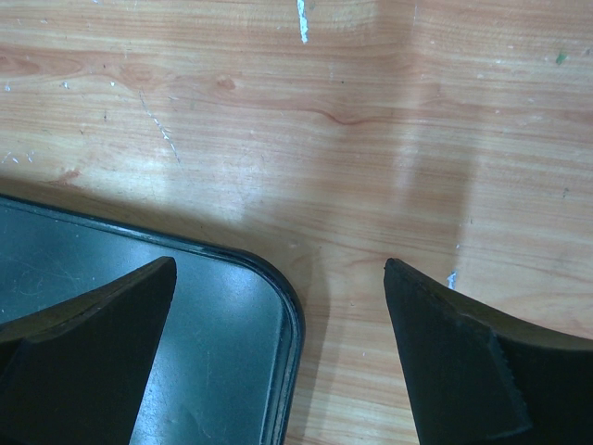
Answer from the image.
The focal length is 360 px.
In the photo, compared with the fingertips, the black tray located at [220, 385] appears lower.
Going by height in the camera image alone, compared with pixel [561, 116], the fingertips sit lower.
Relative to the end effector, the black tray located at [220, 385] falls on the left.
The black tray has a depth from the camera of 210 millimetres.
